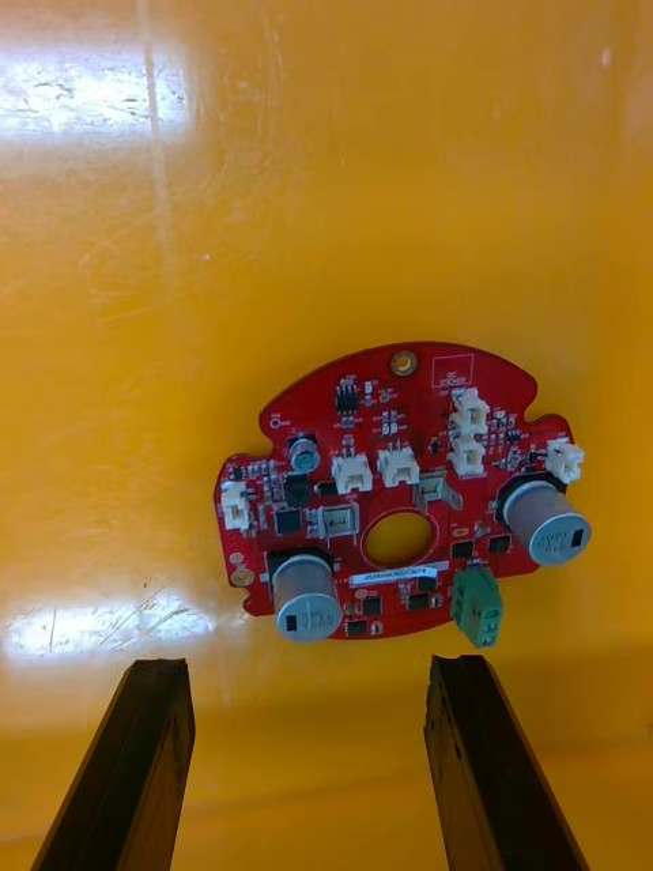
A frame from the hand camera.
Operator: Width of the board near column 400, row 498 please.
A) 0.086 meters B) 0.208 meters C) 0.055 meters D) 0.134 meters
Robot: A)
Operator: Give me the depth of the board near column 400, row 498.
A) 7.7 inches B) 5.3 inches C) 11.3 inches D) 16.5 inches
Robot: B)
